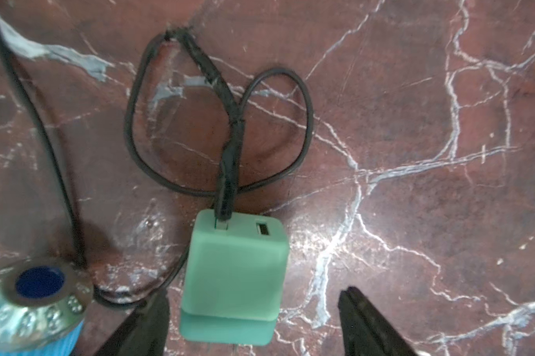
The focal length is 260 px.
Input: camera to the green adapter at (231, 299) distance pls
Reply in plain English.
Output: The depth is 10.6 cm.
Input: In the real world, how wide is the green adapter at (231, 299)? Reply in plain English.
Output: 4.0 cm or so.
